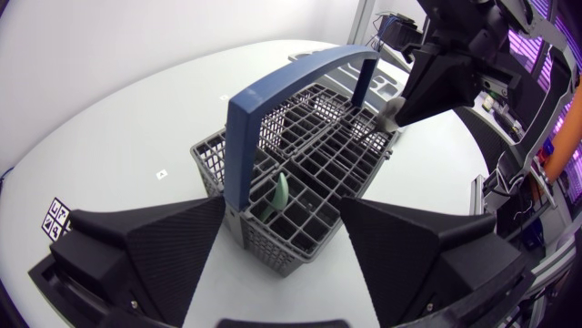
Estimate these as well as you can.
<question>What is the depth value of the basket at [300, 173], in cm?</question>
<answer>The basket at [300, 173] sits about 18.7 centimetres away.</answer>
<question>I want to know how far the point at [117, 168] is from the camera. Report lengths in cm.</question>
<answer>Roughly 28.2 centimetres.</answer>
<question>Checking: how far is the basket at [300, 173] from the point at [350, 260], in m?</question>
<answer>My estimate is 0.160 metres.</answer>
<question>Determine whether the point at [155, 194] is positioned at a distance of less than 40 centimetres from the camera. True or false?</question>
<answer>true</answer>
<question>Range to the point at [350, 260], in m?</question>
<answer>Approximately 0.242 metres.</answer>
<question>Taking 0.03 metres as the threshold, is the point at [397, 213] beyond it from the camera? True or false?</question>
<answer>true</answer>
